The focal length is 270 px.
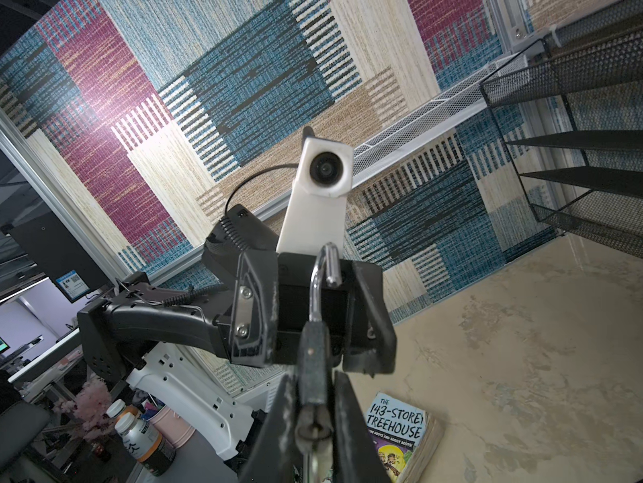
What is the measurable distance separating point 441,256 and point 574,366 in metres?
0.34

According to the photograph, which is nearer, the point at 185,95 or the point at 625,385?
the point at 625,385

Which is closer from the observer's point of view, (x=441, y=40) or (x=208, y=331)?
(x=208, y=331)

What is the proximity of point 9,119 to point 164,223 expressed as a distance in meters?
0.38

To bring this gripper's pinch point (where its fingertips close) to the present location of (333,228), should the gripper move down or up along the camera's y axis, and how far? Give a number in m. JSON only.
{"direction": "up", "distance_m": 0.058}

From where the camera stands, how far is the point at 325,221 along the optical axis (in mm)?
195

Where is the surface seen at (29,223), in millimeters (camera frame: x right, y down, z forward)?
(-742, -43, 667)

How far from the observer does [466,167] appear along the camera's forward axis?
2.138 feet

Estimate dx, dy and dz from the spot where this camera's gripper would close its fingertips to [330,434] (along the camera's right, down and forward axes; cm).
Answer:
(0.6, -0.5, -2.7)

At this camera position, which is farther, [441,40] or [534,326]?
[441,40]

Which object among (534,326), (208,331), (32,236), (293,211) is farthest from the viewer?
(32,236)

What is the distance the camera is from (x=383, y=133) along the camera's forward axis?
1.929 feet

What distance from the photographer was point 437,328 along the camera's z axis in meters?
0.60

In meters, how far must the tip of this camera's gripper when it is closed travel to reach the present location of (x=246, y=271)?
0.09

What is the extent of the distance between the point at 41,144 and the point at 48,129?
0.04 metres

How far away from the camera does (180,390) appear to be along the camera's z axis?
403 millimetres

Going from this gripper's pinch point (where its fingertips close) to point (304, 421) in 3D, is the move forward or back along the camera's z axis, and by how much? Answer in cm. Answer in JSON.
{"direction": "back", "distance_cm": 2.3}

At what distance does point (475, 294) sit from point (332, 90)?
1.750ft

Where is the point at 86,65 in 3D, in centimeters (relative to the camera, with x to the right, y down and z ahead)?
(-49.8, -35.0, 55.6)

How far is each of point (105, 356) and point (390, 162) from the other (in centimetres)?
54.8

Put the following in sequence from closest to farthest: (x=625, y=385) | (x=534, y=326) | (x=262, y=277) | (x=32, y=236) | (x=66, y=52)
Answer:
(x=262, y=277) → (x=625, y=385) → (x=534, y=326) → (x=66, y=52) → (x=32, y=236)

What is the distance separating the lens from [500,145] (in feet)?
2.10

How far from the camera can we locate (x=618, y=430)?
0.33 m

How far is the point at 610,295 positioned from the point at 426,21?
22.87 inches

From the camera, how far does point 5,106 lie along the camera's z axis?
572 mm

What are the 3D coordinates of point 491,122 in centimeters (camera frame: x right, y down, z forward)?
(38.6, -25.4, 62.6)

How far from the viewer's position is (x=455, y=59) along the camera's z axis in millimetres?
583
